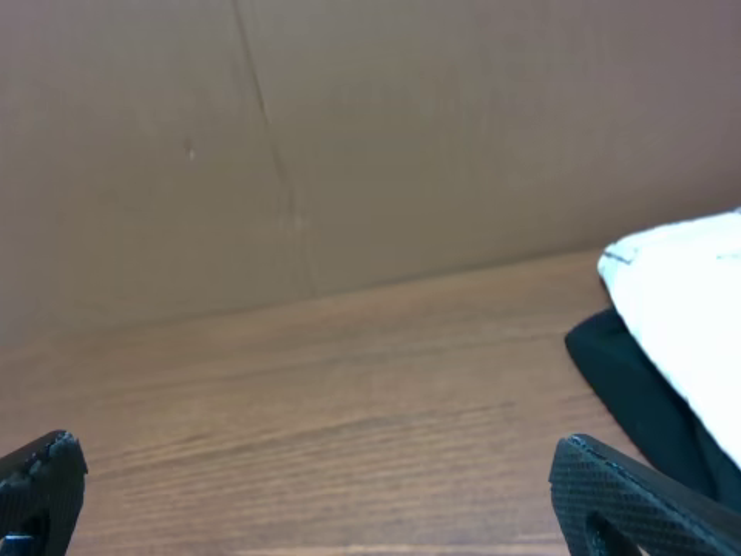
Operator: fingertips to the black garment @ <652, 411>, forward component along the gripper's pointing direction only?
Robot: 7.6in
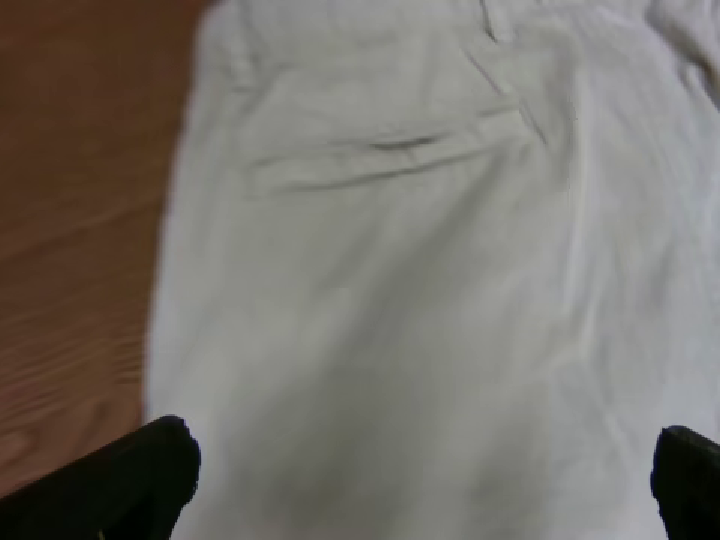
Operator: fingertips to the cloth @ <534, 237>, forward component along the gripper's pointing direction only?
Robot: 6.3in
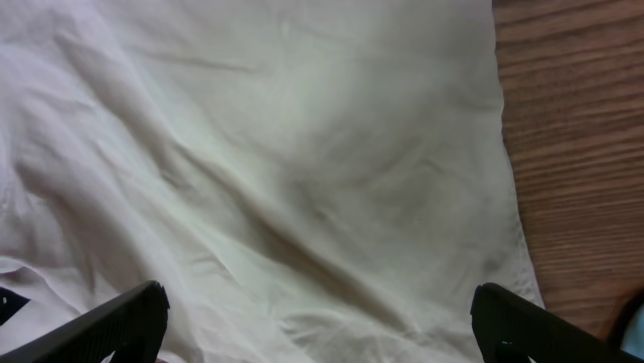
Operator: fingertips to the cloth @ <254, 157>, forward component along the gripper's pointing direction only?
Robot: 4.2in
